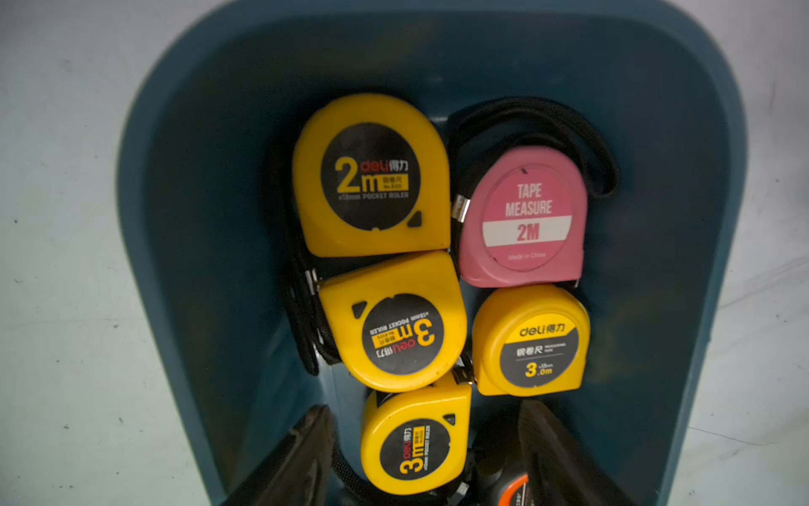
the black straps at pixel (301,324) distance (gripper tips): 5.7 cm
